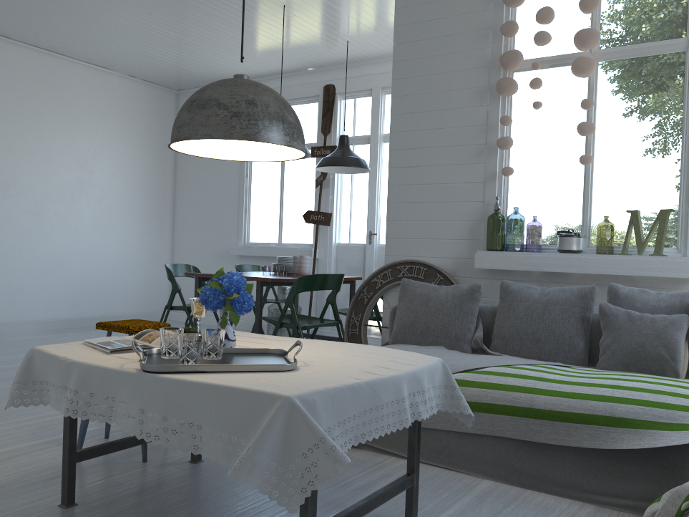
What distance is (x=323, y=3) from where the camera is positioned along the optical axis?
6405mm

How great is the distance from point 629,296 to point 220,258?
6.80 metres

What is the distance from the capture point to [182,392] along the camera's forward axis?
2152 mm

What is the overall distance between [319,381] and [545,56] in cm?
354

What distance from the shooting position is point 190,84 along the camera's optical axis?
9.73m

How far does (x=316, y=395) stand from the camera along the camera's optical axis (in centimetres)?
206

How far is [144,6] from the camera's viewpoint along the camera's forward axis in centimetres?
666

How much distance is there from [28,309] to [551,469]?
23.6 feet

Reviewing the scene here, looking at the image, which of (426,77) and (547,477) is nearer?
(547,477)

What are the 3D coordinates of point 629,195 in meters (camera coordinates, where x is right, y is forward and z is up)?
(1.97, 4.41, 0.44)

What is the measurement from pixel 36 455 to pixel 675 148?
4.36m

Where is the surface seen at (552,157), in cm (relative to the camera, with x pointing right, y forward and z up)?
(154, 470, 75)

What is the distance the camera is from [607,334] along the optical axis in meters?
3.78

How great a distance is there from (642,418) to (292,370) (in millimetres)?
1746

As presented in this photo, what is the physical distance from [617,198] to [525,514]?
8.11 feet

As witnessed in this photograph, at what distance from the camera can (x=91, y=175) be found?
8927 mm

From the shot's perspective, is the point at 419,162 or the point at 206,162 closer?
the point at 419,162

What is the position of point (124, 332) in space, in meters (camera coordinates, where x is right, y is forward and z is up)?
(-1.65, 4.74, -0.56)

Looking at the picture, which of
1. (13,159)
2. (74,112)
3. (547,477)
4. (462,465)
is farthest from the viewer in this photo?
(74,112)

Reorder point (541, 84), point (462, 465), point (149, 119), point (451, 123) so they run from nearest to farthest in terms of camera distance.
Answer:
1. point (462, 465)
2. point (541, 84)
3. point (451, 123)
4. point (149, 119)

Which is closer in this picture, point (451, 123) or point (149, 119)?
point (451, 123)

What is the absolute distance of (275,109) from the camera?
2589mm

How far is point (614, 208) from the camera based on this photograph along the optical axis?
14.6 ft
